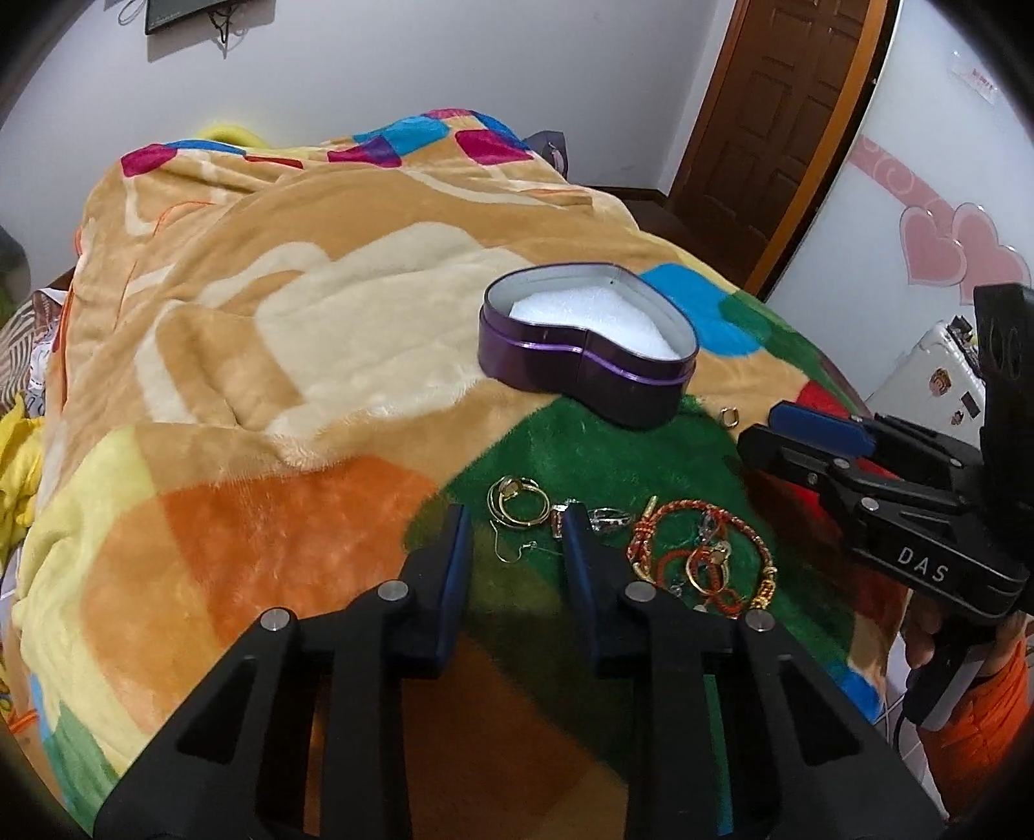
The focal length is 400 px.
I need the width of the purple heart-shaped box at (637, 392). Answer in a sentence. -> The purple heart-shaped box at (637, 392) has a width of 9.7 centimetres.
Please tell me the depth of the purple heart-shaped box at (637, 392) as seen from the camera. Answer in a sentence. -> The estimated depth of the purple heart-shaped box at (637, 392) from the camera is 15.7 centimetres.
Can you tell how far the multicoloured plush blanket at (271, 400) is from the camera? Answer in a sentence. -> In camera coordinates, the multicoloured plush blanket at (271, 400) has a depth of 15.5 centimetres.
